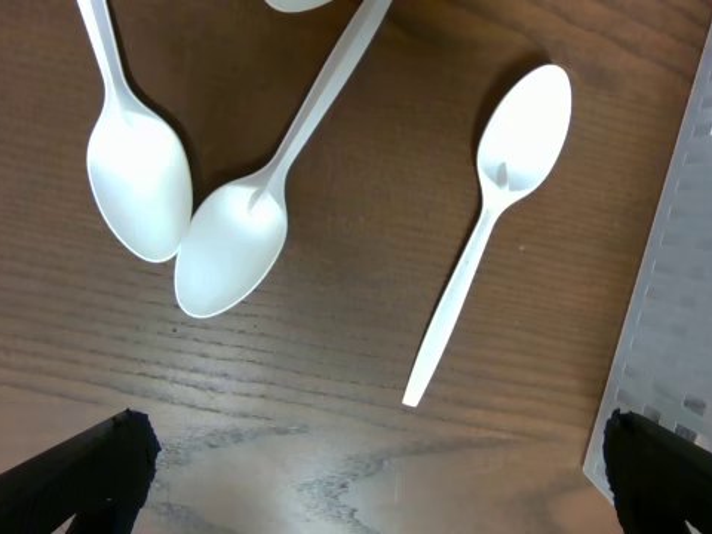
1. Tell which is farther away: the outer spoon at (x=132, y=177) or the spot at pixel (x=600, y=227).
The spot at pixel (x=600, y=227) is the farther one.
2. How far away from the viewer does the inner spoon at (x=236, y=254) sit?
It's roughly 20.1 cm from the lens.
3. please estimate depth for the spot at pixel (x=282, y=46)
Around 20.2 cm.
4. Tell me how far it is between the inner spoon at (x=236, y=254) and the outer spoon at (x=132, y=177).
Best guess: 4.9 cm.
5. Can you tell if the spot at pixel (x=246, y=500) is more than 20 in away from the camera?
No.
